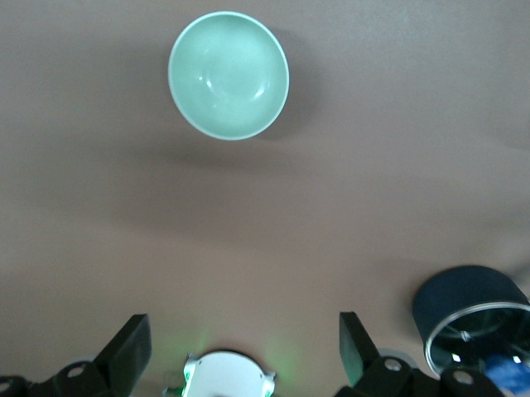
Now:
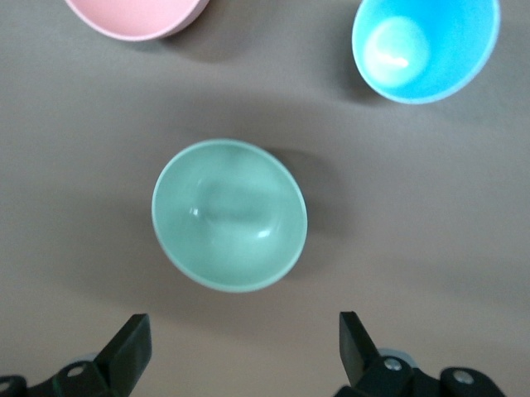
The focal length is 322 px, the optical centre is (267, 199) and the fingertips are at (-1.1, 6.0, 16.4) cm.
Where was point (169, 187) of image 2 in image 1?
[183, 52]
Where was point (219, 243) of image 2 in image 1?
[221, 104]
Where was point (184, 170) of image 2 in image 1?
[195, 38]
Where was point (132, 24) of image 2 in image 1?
out of view
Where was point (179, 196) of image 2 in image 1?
[190, 62]
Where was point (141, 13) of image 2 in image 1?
out of view
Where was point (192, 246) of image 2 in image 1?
[201, 104]
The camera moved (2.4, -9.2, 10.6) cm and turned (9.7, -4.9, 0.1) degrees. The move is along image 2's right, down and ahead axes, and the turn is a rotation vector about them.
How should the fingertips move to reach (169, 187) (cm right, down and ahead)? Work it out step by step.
Match in image 1: (183, 52)
Lens distortion: small
With the camera's turn undone = (183, 52) rotated by (-9.7, 4.9, -0.1) degrees = (216, 116)
Disparity in y = 116 − 187 = -71 px
Pixels from centre = 116 − 199 = -83 px
Depth = (focal length × move down − pixels from centre × move ahead) / disparity = (322 × (-9.2) − (-83) × 10.6) / (-71) = (-2962.4 − (-879.8)) / (-71) = -2082.6 / (-71) = 29.3 cm
Right of the camera = (x − centre x) × depth / focal length = (169 − 267) × 29.3 / 322 = -8.9 cm
Down from the camera = (y − centre y) × depth / focal length = (187 − 199) × 29.3 / 322 = -1.1 cm
Offset = (right, down, depth) − fingertips = (-8.9, -1.1, 29.3) − (-1.1, 6.0, 16.4) = (-7.8, -7.1, 12.9) cm
If I closed now, would that point be between the fingertips? no
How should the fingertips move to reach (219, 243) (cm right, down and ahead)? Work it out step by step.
Match in image 1: (221, 104)
Lens distortion: small
With the camera's turn undone = (221, 104) rotated by (-9.7, 4.9, -0.1) degrees = (250, 162)
Disparity in y = 162 − 243 = -81 px
Pixels from centre = 162 − 199 = -37 px
Depth = (focal length × move down − pixels from centre × move ahead) / disparity = (322 × (-9.2) − (-37) × 10.6) / (-81) = (-2962.4 − (-392.2)) / (-81) = -2570.2 / (-81) = 31.7 cm
Right of the camera = (x − centre x) × depth / focal length = (219 − 267) × 31.7 / 322 = -4.7 cm
Down from the camera = (y − centre y) × depth / focal length = (243 − 199) × 31.7 / 322 = 4.3 cm
Offset = (right, down, depth) − fingertips = (-4.7, 4.3, 31.7) − (-1.1, 6.0, 16.4) = (-3.6, -1.7, 15.3) cm
If I closed now, would that point be between the fingertips? no
